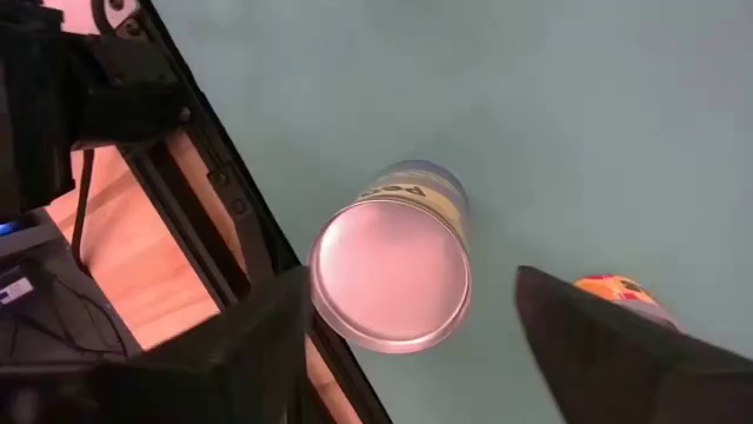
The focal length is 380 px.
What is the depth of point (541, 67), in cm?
20.6
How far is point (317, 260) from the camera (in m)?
0.17
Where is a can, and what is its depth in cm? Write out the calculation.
Position in the image: (388, 258)
Edge pixels: (308, 260), (467, 254)
Span in pixels = sqrt((467 - 308)^2 + (260 - 254)^2) = 159 px
Physical span ≈ 6.8 cm
Depth = focal length * physical span / span in pixels = 380 * 6.8 / 159 = 16.3 cm
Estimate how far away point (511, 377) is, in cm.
27.0
